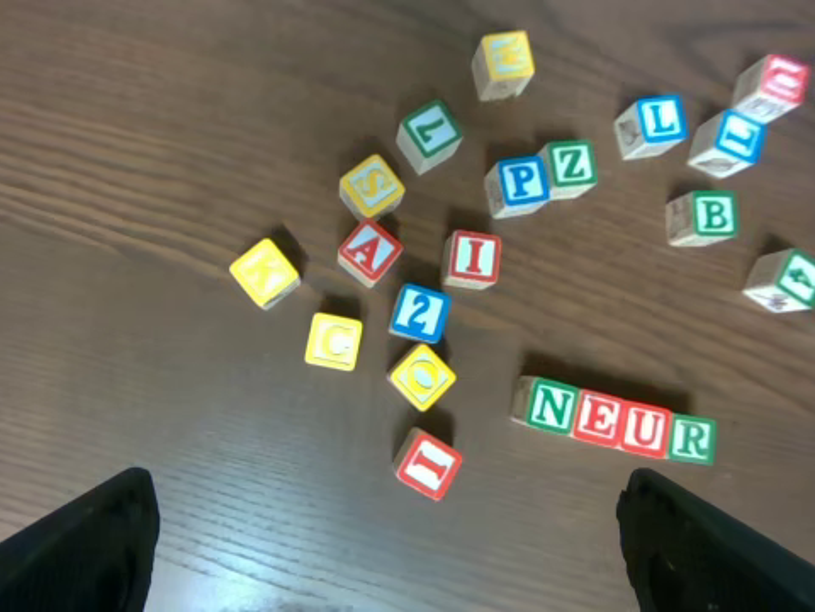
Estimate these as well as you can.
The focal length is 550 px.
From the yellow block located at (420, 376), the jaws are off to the left as seen in the photo.
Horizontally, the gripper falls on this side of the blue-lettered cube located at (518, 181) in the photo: left
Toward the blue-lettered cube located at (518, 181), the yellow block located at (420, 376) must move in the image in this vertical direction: up.
